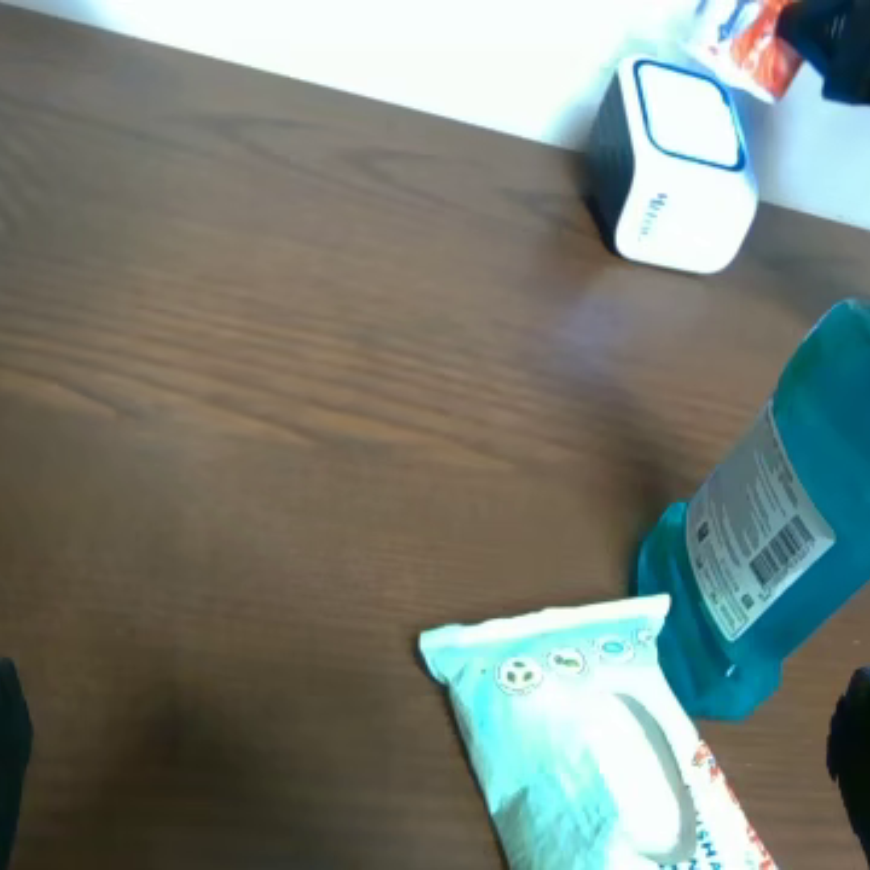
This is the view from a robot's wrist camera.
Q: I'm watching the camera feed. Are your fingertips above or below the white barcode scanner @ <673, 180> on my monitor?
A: below
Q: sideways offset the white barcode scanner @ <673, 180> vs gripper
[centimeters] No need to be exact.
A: 13 centimeters to the right
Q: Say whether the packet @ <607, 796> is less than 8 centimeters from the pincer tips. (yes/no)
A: no
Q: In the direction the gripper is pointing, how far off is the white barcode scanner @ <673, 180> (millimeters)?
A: 405 millimeters
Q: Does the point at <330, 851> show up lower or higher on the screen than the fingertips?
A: lower
